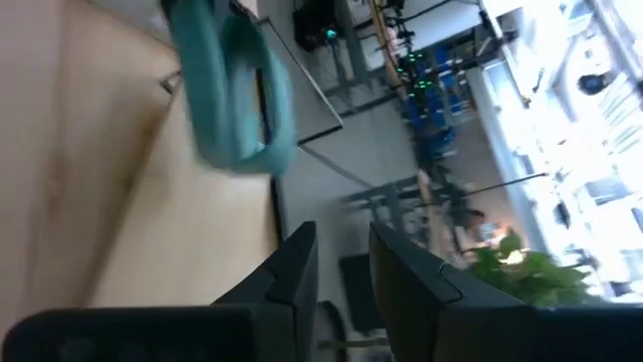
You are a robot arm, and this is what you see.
Estimate the left/right move needed to align the gripper with the teal slide. No need to be exact.
6 cm to the left, roughly.
In this wrist-cam shot, should you move up or down to point straight at the teal slide?
The gripper should go up.
What is the depth gap between the gripper fingertips and the teal slide, along the approach direction only? No need to be exact.
It's 9 cm.
